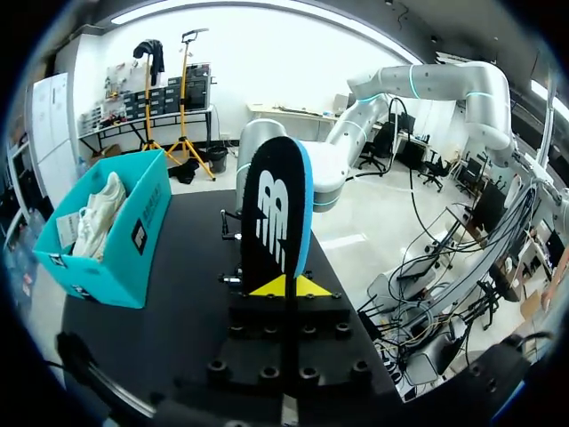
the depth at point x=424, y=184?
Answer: approximately 3.16 metres
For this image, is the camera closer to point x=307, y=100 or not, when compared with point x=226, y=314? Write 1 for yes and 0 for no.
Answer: 0
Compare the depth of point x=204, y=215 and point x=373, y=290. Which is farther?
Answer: point x=373, y=290
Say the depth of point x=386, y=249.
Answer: approximately 1.55 metres
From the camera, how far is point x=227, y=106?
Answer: approximately 2.43 metres
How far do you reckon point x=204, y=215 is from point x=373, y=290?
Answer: approximately 0.98 metres
